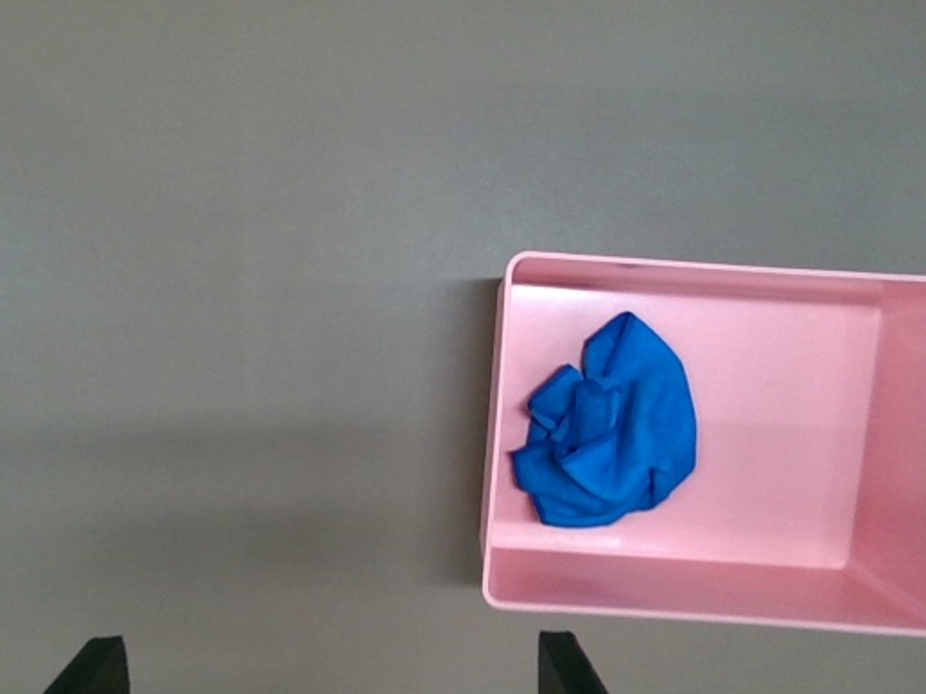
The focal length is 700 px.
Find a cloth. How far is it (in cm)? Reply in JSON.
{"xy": [609, 424], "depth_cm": 52.6}
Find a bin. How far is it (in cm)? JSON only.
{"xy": [860, 592], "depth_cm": 53.0}
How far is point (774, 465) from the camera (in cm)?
56.2
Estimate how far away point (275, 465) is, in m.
0.576
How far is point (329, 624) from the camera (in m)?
0.588
